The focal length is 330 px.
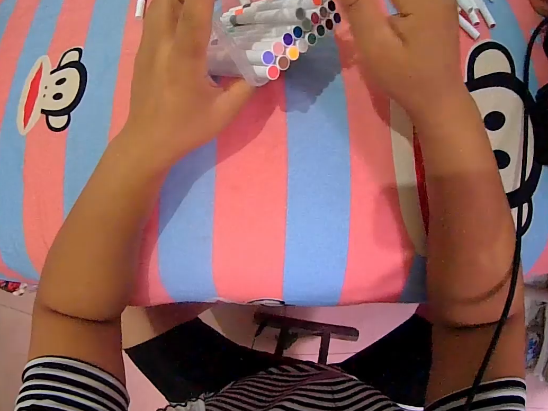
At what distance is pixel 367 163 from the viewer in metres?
0.27

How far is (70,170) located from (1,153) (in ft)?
0.38

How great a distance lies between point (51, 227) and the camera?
29.7 centimetres

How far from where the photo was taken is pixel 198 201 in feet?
0.92

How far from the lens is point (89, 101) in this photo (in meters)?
0.30

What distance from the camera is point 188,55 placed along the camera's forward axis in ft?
0.56

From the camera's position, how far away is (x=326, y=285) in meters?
0.29

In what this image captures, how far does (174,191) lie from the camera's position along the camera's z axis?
282 millimetres

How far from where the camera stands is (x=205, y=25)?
15.6 centimetres

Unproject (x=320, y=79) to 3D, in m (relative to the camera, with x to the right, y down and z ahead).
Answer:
(0.044, -0.109, 0.272)

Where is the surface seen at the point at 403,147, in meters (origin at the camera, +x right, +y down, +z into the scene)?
(0.115, -0.047, 0.265)

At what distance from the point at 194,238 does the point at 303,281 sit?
105 millimetres

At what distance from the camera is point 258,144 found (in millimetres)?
276

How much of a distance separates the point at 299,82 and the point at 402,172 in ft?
0.39

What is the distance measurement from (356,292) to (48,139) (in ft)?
1.17

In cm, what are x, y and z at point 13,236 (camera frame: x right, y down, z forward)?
(-30.2, 4.5, 29.5)
